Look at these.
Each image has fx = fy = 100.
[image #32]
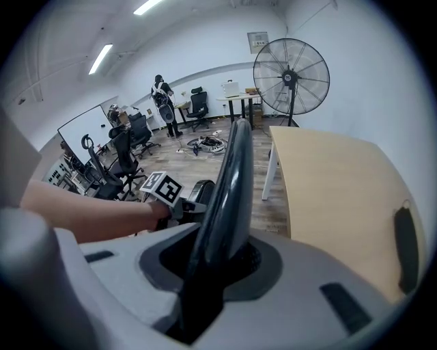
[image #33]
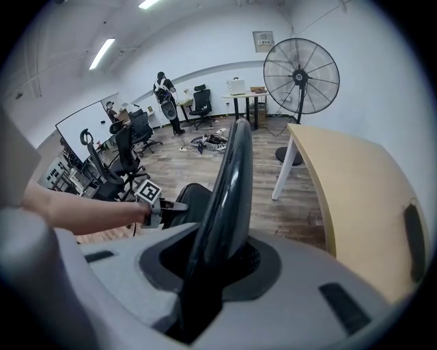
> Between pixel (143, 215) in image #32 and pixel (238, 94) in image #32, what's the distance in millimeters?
2241 mm.
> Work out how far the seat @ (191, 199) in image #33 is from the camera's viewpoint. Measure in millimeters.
413 mm.
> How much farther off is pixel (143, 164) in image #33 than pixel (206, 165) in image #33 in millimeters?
549 mm.
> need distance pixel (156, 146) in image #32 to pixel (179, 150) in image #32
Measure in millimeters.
1123 mm.
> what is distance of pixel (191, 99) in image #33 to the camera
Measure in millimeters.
2819 mm.
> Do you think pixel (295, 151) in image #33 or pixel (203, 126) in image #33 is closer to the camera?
Pixel (295, 151) in image #33.
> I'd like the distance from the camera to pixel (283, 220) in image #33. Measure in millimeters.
828 mm.
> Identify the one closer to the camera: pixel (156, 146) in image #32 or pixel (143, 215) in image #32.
Pixel (143, 215) in image #32.
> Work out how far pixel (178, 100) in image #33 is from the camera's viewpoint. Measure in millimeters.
2967 mm.
